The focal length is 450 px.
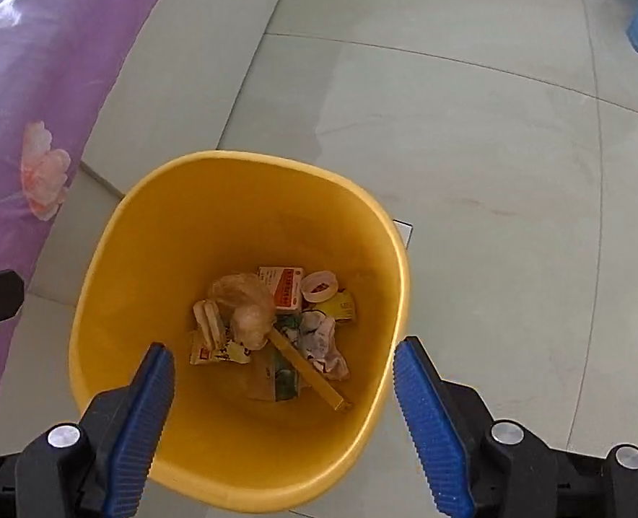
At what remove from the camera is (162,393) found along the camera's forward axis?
106 mm

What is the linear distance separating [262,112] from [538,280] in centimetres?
52.7

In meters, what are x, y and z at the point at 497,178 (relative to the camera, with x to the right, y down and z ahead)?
(0.284, -0.124, 0.655)

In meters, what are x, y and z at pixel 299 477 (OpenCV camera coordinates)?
(-0.010, 0.133, 0.246)

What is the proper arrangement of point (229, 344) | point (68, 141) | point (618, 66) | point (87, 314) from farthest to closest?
point (618, 66)
point (229, 344)
point (68, 141)
point (87, 314)

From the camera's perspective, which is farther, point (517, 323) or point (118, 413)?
point (517, 323)

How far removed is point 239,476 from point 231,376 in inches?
8.01

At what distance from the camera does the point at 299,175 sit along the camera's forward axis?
283 millimetres

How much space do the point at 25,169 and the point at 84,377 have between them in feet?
0.53

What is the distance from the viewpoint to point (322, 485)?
22.8cm

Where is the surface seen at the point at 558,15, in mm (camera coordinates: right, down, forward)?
(511, -495, 727)

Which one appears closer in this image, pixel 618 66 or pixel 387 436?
pixel 387 436

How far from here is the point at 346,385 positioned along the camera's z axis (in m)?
0.43

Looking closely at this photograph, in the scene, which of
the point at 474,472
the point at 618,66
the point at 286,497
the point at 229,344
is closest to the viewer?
the point at 474,472

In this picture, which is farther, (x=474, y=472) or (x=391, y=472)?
(x=391, y=472)

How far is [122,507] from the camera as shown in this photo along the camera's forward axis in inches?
2.76

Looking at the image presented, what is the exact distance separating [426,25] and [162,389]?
0.84 metres

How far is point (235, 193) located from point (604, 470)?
304mm

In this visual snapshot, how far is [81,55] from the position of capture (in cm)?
29.9

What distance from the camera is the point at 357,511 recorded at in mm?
553

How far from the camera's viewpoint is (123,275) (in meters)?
0.31

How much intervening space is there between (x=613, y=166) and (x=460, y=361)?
17.02 inches

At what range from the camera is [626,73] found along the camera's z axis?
0.68m
